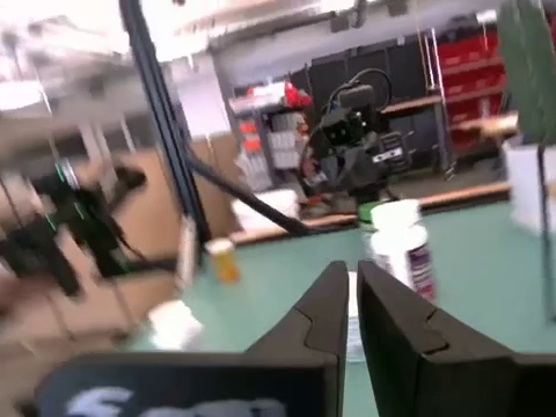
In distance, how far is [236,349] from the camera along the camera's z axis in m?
0.466

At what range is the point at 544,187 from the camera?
318 millimetres

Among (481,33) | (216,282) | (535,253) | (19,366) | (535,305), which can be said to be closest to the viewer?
(535,305)

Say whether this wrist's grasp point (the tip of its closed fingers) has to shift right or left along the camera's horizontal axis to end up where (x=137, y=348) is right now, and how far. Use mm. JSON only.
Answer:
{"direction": "left", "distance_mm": 214}

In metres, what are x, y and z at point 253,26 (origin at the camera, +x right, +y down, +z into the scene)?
(-0.270, -2.041, 4.229)

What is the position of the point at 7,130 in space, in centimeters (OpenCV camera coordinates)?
(-250.6, -72.8, 371.4)

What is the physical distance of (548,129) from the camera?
50.4 cm

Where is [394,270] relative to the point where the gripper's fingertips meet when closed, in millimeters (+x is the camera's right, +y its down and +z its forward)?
(109, 50, 300)

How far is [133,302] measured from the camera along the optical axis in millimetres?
2453

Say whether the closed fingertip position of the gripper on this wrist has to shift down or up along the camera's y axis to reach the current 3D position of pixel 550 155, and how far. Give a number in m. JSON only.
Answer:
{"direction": "up", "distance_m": 0.092}

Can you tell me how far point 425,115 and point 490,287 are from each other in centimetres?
384.8

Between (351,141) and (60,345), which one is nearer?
(351,141)

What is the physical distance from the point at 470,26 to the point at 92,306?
420.3 centimetres

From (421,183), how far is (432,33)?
157.0 centimetres

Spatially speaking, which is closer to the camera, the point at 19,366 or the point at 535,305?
the point at 535,305

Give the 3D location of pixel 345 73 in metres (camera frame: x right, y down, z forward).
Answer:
(0.751, -1.486, 4.075)

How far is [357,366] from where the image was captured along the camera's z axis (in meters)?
0.375

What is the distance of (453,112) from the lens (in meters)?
3.789

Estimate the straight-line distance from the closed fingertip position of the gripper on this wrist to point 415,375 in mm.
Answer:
51

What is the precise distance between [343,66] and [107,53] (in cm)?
238.8

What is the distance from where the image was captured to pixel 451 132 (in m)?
3.799

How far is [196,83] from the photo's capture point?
14.974 ft

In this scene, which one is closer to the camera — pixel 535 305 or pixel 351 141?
pixel 535 305

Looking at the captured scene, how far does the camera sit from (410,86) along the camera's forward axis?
152.65 inches

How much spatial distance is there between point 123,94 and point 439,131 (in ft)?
10.743

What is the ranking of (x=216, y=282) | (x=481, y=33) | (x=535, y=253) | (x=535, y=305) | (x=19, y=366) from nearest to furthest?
(x=535, y=305) < (x=535, y=253) < (x=216, y=282) < (x=19, y=366) < (x=481, y=33)

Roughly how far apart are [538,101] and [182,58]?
457.3 cm
